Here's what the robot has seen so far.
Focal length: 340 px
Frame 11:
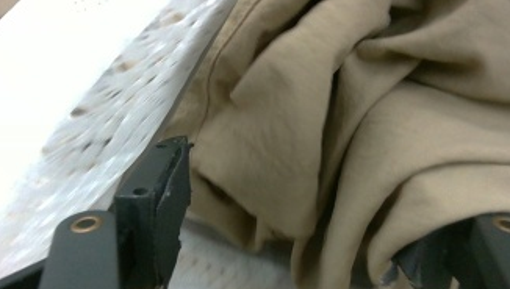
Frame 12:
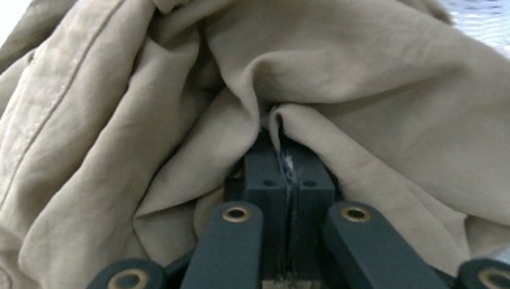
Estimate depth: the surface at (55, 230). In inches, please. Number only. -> 3.2
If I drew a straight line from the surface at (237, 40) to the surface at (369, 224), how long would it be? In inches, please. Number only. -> 2.2
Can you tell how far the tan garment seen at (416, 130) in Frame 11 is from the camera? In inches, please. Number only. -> 3.2
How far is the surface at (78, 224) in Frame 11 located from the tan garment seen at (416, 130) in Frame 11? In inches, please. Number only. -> 3.1
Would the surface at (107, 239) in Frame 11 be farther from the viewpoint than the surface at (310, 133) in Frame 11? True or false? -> false
